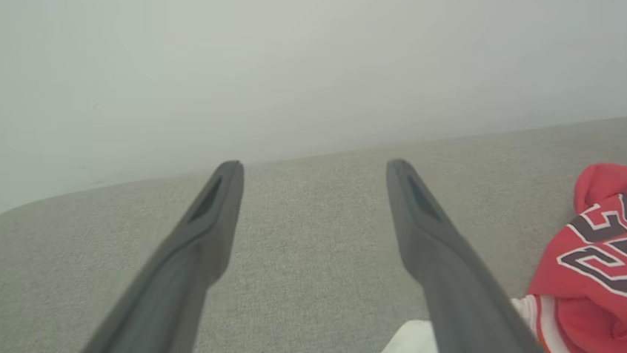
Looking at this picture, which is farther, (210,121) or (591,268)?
(210,121)

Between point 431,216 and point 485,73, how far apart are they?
0.65 m

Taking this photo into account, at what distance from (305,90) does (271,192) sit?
0.27 metres

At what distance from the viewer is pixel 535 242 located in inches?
11.36

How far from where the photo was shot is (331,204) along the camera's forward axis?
0.36 meters

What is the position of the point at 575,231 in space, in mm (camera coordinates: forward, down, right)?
(242, 38, 179)

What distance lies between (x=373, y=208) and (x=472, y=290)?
284 mm

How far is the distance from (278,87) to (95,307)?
0.42m

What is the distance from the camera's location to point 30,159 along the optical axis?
62.5 cm

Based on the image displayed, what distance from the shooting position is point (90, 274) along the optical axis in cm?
31.3

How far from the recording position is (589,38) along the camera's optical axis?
61.9 centimetres

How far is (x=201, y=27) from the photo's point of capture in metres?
0.55

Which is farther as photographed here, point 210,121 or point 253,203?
point 210,121

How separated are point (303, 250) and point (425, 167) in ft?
0.61

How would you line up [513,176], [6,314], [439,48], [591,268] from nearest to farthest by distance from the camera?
1. [591,268]
2. [6,314]
3. [513,176]
4. [439,48]

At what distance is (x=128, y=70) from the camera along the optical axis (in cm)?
56.7

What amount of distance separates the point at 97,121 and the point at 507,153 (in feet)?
2.03

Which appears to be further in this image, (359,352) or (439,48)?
(439,48)

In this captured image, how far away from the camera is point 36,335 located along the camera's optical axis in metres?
0.27

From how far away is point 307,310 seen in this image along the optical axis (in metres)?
0.26

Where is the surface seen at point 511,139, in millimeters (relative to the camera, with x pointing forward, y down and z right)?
(458, -48, 257)

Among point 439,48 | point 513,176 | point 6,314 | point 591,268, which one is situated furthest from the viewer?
point 439,48

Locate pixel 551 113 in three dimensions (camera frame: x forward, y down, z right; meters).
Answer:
(0.685, -0.125, 0.471)
